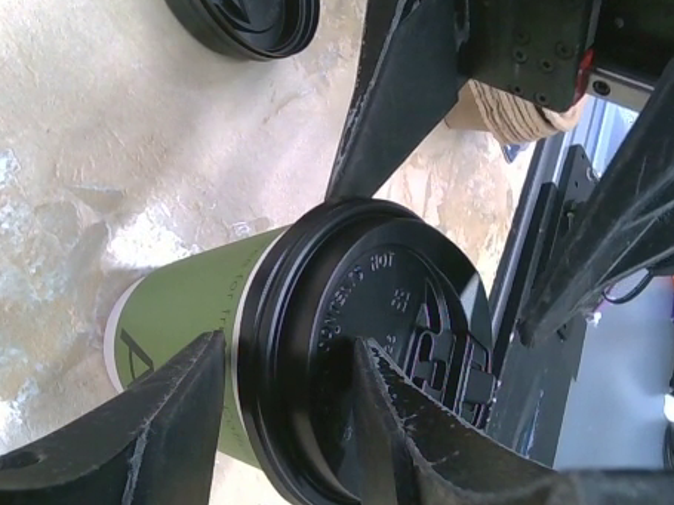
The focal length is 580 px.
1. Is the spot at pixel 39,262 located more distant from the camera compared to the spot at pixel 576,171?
No
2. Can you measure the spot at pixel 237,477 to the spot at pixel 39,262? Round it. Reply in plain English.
Best guess: 13 cm.
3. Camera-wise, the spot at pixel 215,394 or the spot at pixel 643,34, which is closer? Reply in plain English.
The closer one is the spot at pixel 215,394.
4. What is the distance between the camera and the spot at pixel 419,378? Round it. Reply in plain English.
Close to 17 cm.
